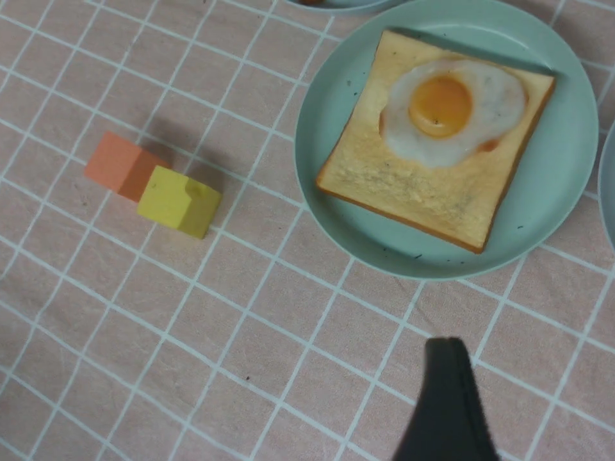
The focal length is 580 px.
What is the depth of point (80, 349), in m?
0.409
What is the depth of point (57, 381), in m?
0.408
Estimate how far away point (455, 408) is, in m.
0.091
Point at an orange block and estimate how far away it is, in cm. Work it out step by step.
Location: (121, 165)
Edge pixels: (94, 151), (148, 181)
Size in the image = sqrt((148 - 94)**2 + (181 - 151)**2) = 62 px
Real size ~ 4.2 cm
Distance = focal length * real size / size in the image = 580 * 4.2 / 62 = 39.3 cm
